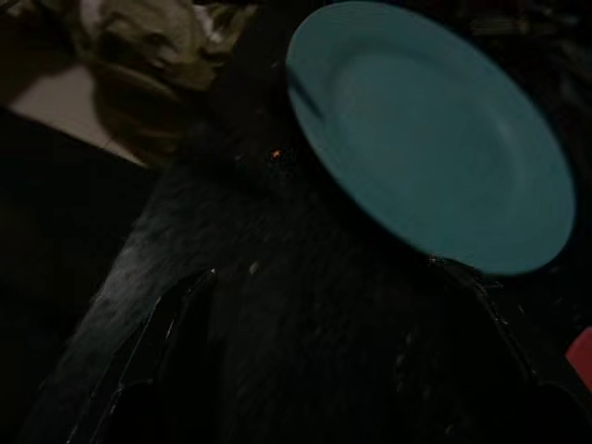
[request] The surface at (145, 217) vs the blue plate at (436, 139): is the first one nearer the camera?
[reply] Yep.
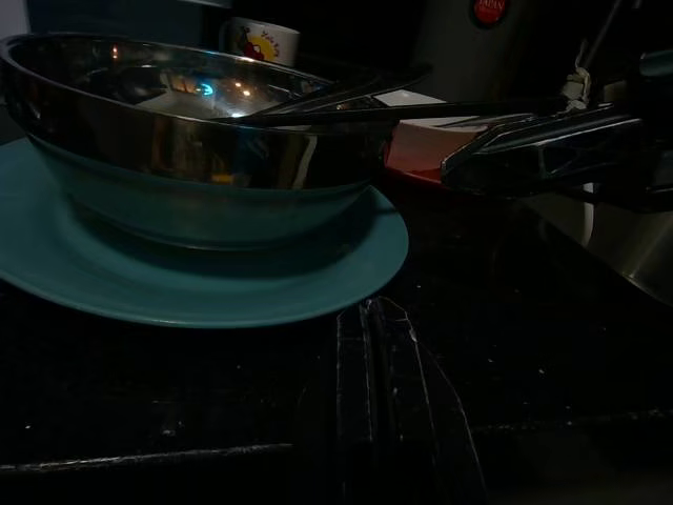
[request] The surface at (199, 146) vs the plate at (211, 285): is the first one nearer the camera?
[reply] Yep.
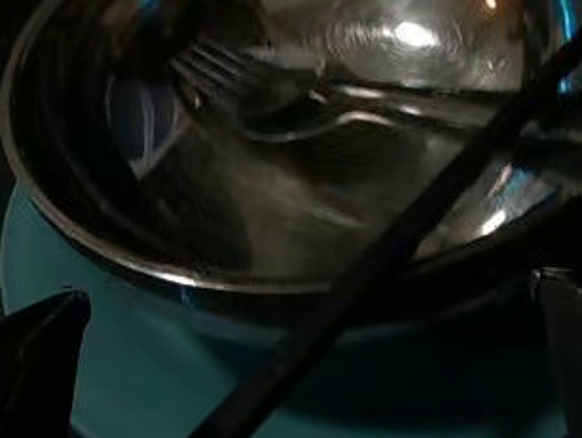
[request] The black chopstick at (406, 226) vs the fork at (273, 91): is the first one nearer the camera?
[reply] Yep.
